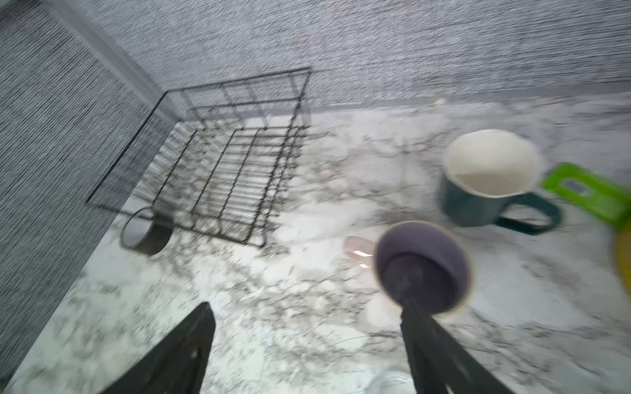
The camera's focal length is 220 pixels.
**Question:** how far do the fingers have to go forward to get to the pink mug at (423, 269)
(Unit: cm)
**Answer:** roughly 16.7cm

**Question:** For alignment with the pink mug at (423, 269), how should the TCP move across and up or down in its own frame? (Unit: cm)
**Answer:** 15.9cm to the right and 13.9cm down

